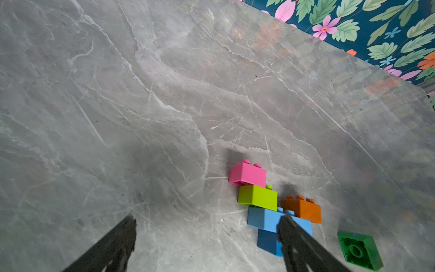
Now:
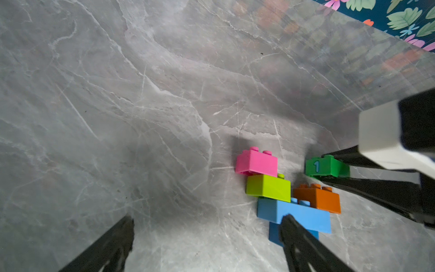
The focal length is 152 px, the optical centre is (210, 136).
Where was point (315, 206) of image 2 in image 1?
[299, 215]
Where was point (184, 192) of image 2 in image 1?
[181, 198]
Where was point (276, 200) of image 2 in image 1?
[264, 209]
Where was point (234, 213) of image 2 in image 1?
[226, 220]
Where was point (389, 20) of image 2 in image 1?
[370, 51]
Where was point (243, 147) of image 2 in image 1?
[236, 159]
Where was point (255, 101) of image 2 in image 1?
[249, 118]
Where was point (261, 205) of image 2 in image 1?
[251, 213]
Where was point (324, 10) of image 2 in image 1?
[312, 40]
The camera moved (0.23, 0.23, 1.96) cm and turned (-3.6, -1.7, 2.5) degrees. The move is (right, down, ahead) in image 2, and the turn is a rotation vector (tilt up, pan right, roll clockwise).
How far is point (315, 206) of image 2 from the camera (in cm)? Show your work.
Same point in image 1: (299, 215)
Lens distortion: small, but non-square pixels can throw off triangulation
Depth ~ 15.5 cm
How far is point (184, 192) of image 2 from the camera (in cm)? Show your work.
Same point in image 1: (181, 198)
Lens distortion: small
Without the rotation = (181, 198) rotated by (3.6, 1.7, -2.5) degrees = (189, 188)
Parallax in x = 189 - 184 = 5 px, too small to triangulate
Depth ~ 15.2 cm
